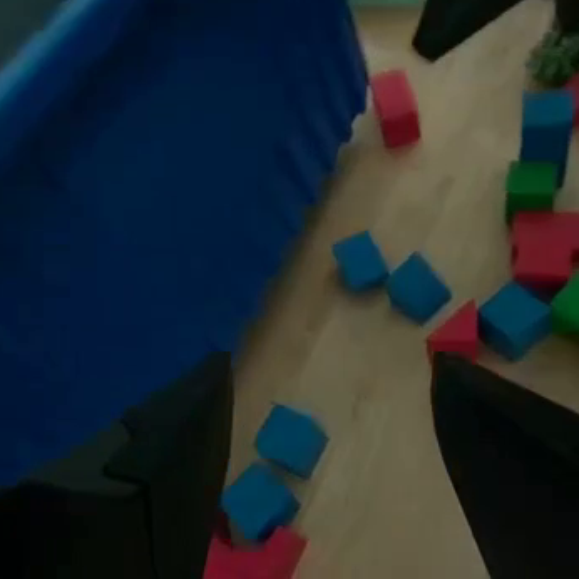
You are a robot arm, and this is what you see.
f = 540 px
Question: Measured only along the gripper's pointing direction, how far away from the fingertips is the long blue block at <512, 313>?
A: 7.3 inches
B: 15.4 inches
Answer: A

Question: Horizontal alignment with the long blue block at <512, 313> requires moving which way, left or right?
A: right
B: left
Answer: A

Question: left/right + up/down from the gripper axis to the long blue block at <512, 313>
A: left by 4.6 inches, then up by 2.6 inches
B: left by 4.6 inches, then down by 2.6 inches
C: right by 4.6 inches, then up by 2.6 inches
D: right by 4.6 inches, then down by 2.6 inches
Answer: D

